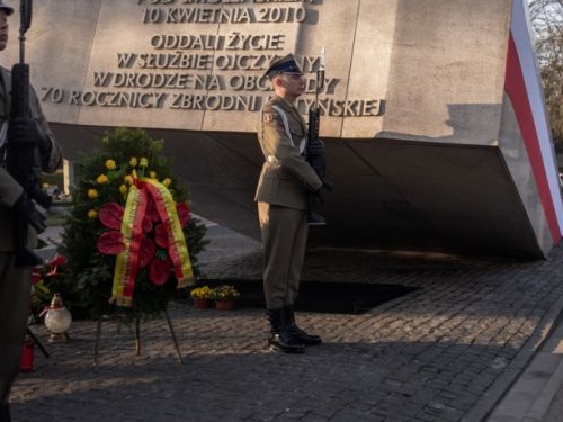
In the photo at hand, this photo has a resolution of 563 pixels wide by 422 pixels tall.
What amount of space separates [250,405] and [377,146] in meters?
3.70

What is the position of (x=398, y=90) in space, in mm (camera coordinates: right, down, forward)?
(1045, -1081, 7410)

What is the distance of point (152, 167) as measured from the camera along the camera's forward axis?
18.7 ft

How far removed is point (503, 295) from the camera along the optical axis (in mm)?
8280

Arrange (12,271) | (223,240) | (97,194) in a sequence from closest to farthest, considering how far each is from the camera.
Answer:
(12,271)
(97,194)
(223,240)

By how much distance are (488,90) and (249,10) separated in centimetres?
245

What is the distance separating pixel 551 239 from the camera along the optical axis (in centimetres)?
1139

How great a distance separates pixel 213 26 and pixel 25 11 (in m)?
4.42

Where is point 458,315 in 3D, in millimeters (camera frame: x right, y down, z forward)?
(1576, 932, 7312)

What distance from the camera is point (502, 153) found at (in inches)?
289

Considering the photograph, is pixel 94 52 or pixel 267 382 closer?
pixel 267 382

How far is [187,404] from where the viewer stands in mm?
4596

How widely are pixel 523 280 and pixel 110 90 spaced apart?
4.91 metres

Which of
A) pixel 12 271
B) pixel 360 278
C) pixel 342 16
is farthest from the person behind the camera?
pixel 360 278

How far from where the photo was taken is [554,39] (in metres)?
41.3

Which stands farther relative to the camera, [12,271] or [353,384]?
[353,384]

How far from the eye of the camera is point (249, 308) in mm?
7800

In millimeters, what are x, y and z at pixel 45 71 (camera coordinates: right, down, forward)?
(-2370, -1406, 8544)

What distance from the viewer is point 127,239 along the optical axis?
5322mm

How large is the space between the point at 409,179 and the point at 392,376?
360 cm

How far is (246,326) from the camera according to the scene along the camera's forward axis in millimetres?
6876

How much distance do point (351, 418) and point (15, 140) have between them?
2.22 metres

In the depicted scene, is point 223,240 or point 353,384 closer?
point 353,384
